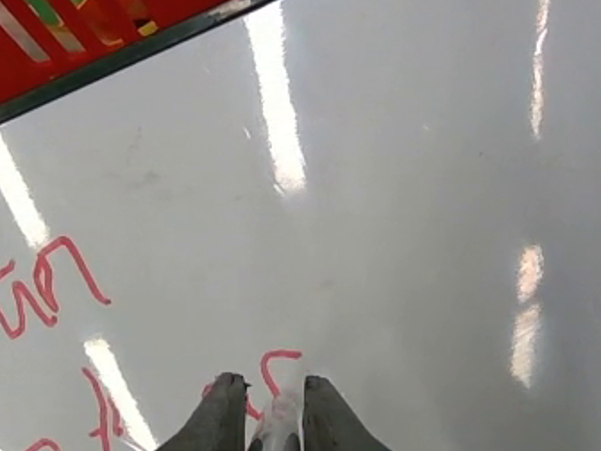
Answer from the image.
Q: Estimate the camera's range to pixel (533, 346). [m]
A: 0.202 metres
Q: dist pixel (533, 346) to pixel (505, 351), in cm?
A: 0.8 centimetres
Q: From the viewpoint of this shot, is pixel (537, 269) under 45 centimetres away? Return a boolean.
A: true
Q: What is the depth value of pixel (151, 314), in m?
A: 0.218 metres
